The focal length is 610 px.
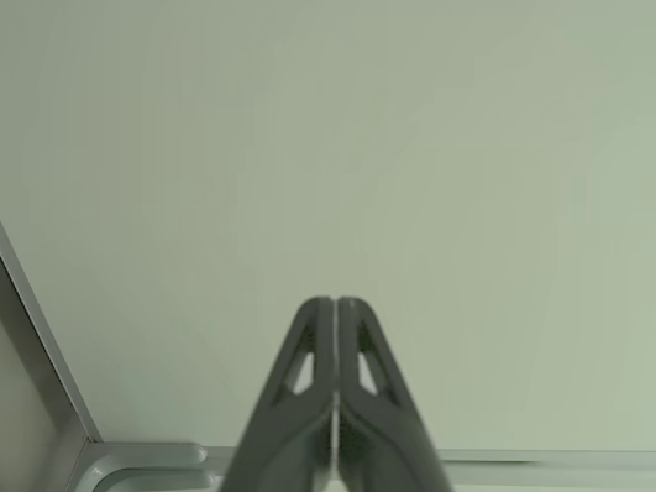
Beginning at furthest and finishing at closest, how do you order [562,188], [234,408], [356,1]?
[234,408], [562,188], [356,1]

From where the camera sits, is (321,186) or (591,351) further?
(591,351)

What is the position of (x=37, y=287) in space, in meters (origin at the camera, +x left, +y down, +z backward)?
(0.347, 0.050, -0.718)

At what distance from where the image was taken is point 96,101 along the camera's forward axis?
23.00 inches

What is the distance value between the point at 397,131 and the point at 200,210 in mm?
221

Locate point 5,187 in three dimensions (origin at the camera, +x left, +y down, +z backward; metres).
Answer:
(0.345, -0.064, -0.647)

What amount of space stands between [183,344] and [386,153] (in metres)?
0.355

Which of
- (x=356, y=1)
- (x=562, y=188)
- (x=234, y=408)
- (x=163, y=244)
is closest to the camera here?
(x=356, y=1)

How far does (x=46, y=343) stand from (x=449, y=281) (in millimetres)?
519

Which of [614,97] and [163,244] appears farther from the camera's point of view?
[163,244]

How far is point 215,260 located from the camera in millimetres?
676

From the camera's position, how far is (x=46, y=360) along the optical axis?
2.905 feet

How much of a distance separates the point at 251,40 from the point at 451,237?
27.8 centimetres

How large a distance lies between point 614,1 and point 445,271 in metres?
0.295

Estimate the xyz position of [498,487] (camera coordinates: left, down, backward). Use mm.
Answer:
(-251, 351, -856)

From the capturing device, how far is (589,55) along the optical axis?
52.2 centimetres

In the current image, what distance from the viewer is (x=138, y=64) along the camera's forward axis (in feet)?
1.842

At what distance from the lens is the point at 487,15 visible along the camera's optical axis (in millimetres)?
513

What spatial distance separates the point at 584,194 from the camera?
59.3 cm

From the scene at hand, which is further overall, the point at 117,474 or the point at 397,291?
the point at 117,474

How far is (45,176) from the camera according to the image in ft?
2.079

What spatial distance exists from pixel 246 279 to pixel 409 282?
0.184 m

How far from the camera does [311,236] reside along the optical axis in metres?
0.647
